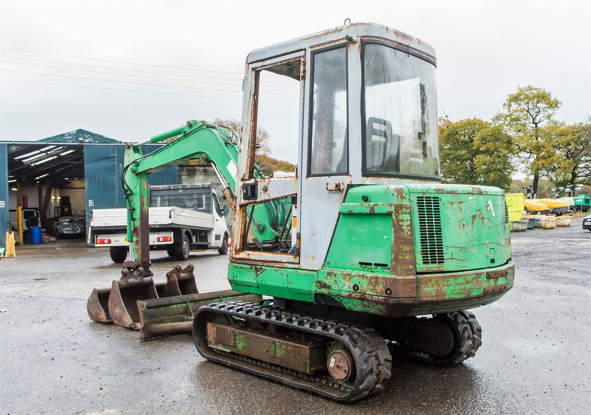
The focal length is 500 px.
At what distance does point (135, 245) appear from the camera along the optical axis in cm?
746

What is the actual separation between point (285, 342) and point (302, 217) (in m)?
1.14

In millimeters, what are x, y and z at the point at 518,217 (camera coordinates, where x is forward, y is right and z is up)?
(29469, 13113, -588)

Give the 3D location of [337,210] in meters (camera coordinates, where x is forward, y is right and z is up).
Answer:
(4.17, 0.35, -0.03)

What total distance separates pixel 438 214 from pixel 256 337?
2.12 meters

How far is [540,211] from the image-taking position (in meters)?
38.7

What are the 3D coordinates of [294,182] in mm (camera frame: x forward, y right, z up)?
(4520, -7, 226)

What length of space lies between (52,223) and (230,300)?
33.7m

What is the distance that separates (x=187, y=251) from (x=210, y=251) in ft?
19.7

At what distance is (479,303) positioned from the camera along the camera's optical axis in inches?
166

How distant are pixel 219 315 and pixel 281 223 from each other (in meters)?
1.26

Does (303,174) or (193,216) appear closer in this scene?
(303,174)

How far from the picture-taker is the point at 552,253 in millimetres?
15867

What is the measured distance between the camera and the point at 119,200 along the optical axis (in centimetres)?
2686

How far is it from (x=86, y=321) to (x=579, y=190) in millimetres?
74293

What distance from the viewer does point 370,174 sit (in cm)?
414

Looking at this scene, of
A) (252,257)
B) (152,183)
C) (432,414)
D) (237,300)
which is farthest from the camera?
(152,183)

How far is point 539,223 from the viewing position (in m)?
29.6

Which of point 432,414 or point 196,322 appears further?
point 196,322

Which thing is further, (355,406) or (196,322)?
(196,322)

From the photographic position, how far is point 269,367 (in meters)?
4.82

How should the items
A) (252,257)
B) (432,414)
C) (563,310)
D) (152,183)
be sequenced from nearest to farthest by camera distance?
(432,414), (252,257), (563,310), (152,183)

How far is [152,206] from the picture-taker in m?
18.6
